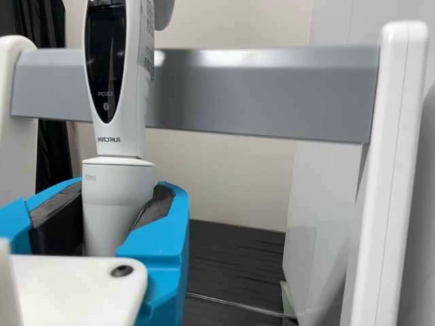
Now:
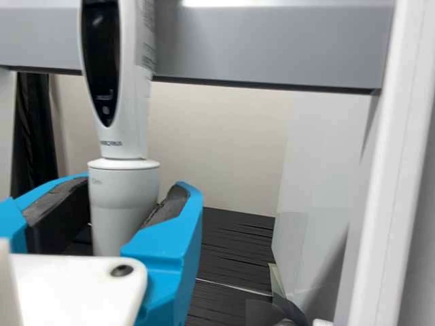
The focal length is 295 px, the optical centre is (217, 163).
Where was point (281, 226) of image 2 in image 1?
[291, 241]
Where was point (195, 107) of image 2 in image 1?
hidden
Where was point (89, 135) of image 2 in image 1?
hidden
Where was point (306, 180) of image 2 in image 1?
[312, 201]
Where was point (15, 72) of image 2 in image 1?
[37, 118]
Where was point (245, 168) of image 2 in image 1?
[253, 182]
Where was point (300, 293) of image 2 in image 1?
[310, 312]
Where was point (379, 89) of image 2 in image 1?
[368, 139]
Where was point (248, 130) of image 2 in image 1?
[254, 146]
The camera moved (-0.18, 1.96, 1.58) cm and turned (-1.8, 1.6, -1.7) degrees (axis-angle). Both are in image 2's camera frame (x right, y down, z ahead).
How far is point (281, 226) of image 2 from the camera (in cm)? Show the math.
In image 1: (291, 241)
Lens distortion: small
Corrected for the turn = (291, 241) rotated by (1.8, -1.6, 1.7) degrees = (280, 233)
Disparity in y = 233 - 226 = 7 px, too small to triangulate
Estimated depth ≈ 48.4 cm
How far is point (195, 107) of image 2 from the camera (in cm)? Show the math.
In image 1: hidden, so can't triangulate
Estimated depth ≈ 86.4 cm
